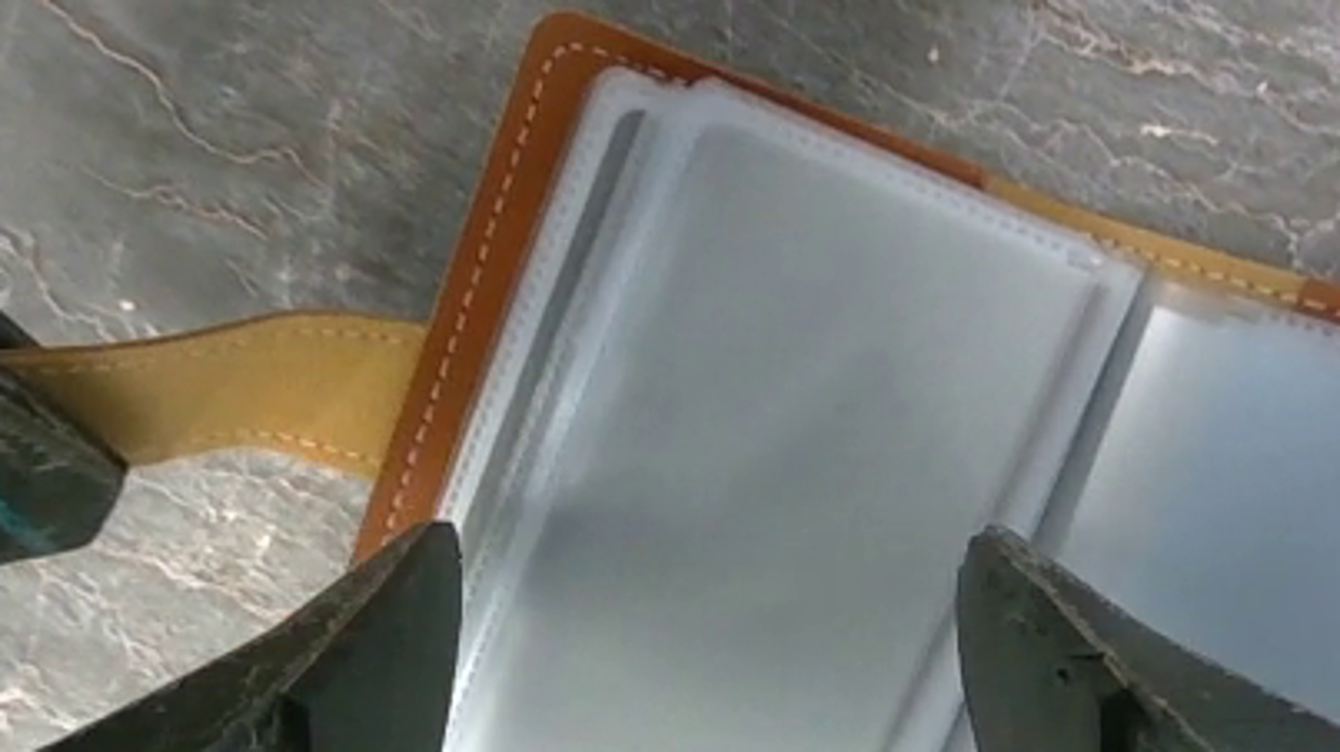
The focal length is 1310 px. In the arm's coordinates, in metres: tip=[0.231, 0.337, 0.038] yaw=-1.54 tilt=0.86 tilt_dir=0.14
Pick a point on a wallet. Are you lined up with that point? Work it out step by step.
Wallet: at (746, 351)
Going straight down, the gripper lands at: (712, 547)
Gap right in the picture ≈ 0.005 m
Gap up in the picture ≈ 0.024 m
Picture right, in the arm's axes = (cos(yaw), sin(yaw)) = (cos(-1.54), sin(-1.54)) = (0.031, -1.000)
Picture up, in the arm's axes = (-sin(yaw), cos(yaw)) = (1.000, 0.031)
Move = gap right × picture right + gap up × picture up = 0.005 × (0.031, -1.000) + 0.024 × (1.000, 0.031) = (0.024, -0.004) m
New position = tip + move = (0.231, 0.337) + (0.024, -0.004) = (0.255, 0.333) m
Distance to move = √(0.024² + (-0.004)²) = 0.024 m
Lined up (within 0.02 m)? 0.024 ≥ 0.02, so no
